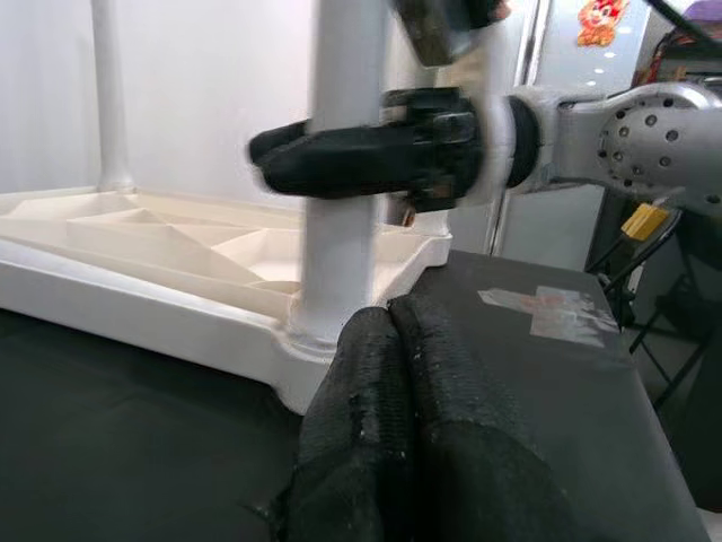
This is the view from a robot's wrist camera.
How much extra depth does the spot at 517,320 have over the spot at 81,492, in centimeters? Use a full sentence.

The range offset of the spot at 517,320 beyond the spot at 81,492 is 25.7 cm.

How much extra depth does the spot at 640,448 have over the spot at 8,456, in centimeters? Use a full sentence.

The range offset of the spot at 640,448 beyond the spot at 8,456 is 5.4 cm.

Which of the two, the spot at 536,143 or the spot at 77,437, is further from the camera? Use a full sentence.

Depth comparison of the spot at 536,143 and the spot at 77,437: the farther is the spot at 536,143.

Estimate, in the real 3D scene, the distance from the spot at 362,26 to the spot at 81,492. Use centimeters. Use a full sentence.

The actual distance between the spot at 362,26 and the spot at 81,492 is close to 23.6 cm.

